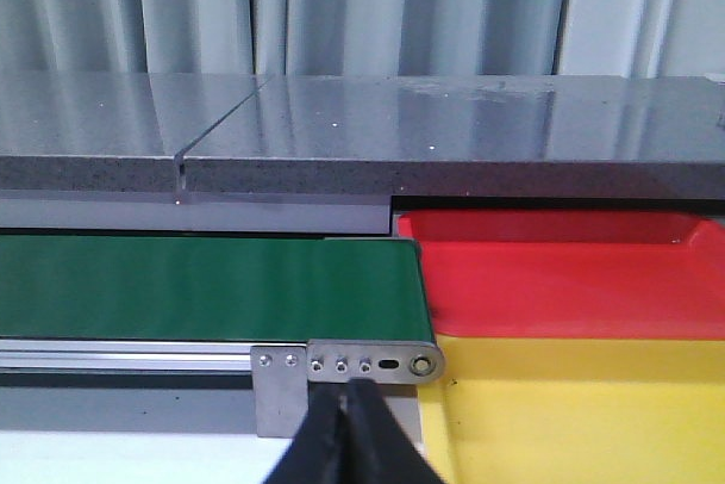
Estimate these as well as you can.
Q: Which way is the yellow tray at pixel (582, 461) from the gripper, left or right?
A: Right
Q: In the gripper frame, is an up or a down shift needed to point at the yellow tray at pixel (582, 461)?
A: Down
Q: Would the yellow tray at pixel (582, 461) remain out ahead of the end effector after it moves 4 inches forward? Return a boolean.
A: True
